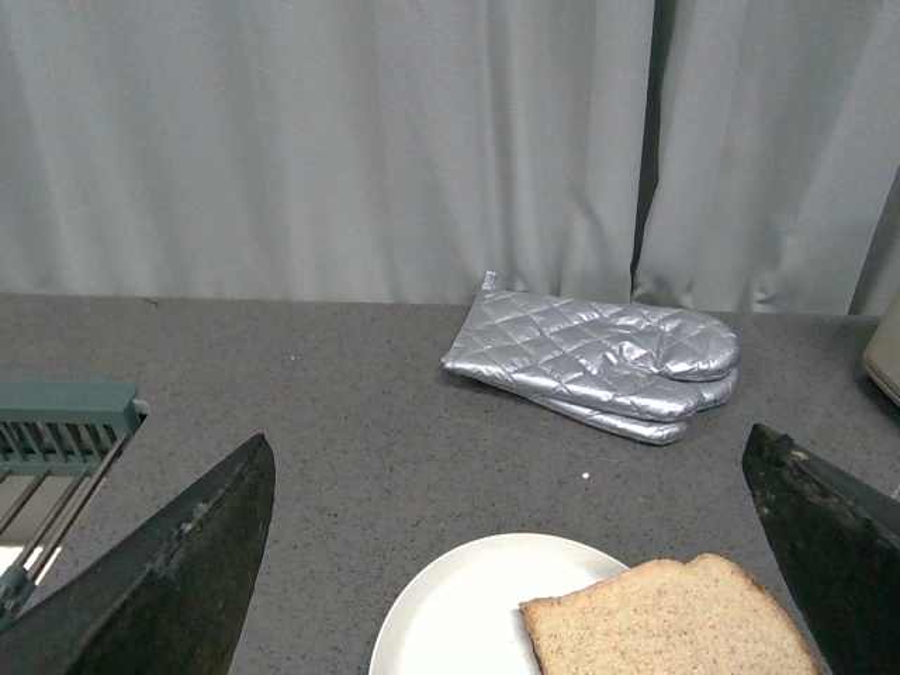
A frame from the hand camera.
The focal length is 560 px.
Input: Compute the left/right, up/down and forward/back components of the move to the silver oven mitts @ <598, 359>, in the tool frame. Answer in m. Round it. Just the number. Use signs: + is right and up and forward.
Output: 0.13, -0.20, 0.36
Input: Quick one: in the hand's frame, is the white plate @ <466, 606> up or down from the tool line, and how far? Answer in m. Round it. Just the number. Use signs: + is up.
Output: -0.25
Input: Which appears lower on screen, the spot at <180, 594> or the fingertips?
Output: the spot at <180, 594>
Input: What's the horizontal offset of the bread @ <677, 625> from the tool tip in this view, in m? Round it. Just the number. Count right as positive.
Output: 0.12
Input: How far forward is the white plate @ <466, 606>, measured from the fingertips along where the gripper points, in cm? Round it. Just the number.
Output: 14
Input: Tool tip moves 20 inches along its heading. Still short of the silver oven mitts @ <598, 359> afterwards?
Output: no
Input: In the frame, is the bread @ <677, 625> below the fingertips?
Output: yes
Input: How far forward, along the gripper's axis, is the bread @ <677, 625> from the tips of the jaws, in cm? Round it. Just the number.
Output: 11
